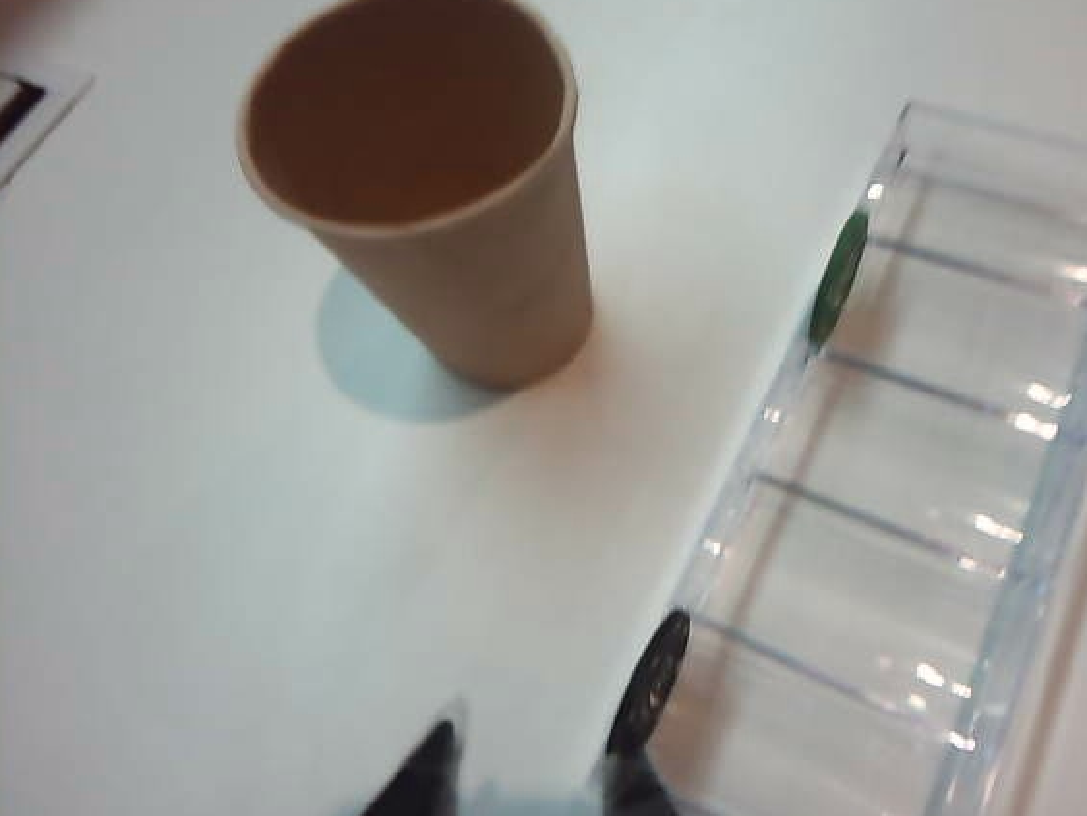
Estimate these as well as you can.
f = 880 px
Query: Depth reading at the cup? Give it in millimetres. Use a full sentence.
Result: From the lens, the cup is about 223 millimetres away.
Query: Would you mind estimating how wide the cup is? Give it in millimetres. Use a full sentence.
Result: The physical width of the cup comes out to 92 millimetres.
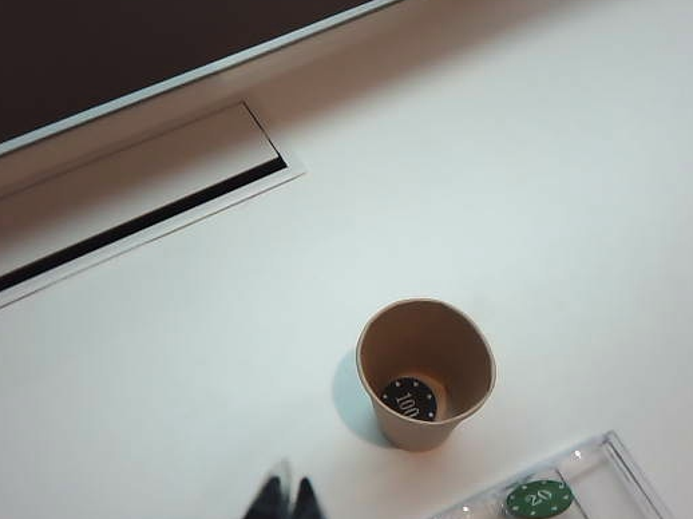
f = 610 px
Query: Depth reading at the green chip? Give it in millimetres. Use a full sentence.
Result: From the lens, the green chip is about 361 millimetres away.
